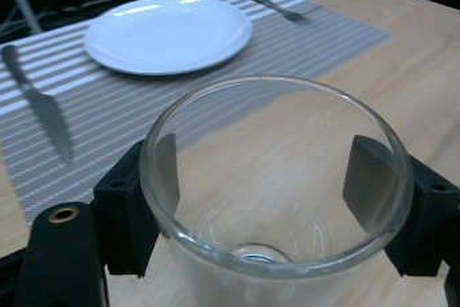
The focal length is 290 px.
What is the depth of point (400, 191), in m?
0.072
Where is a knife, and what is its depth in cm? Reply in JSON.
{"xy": [46, 108], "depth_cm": 28.0}
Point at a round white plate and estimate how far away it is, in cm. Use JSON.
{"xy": [171, 34], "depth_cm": 37.5}
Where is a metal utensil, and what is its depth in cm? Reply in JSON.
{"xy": [291, 15], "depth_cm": 42.3}
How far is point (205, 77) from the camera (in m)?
0.318
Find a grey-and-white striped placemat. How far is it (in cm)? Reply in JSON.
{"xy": [113, 101], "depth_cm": 29.0}
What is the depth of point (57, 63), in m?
0.337
